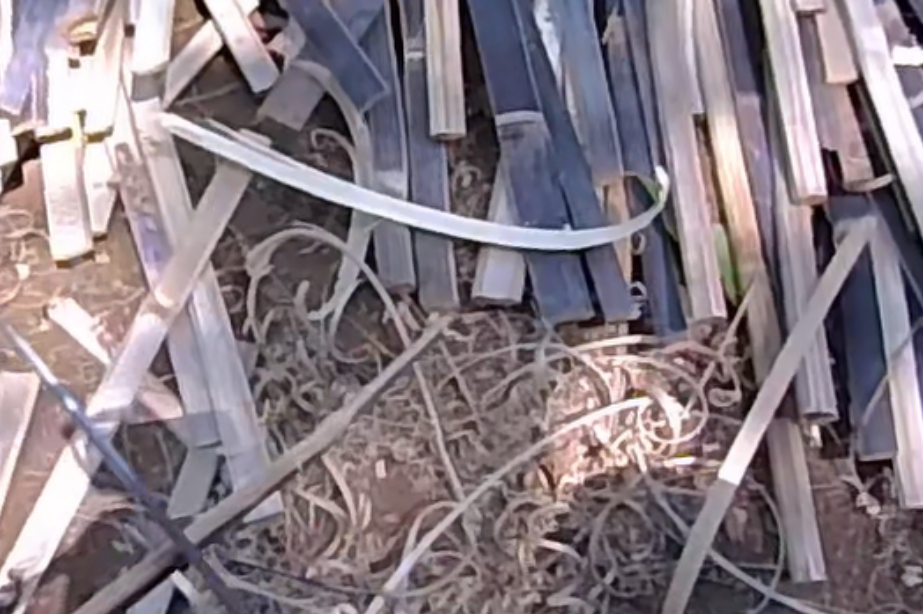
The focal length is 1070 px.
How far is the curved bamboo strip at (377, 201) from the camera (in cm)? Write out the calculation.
Edge pixels: (167, 131), (670, 185)
Physical size ≈ 40.0 cm
Apparent size = √((670 − 167)² + (185 − 131)²) = 506 px
Depth = focal length × physical size ÷ apparent size = 1070 × 40.0 ÷ 506 = 84.6 cm
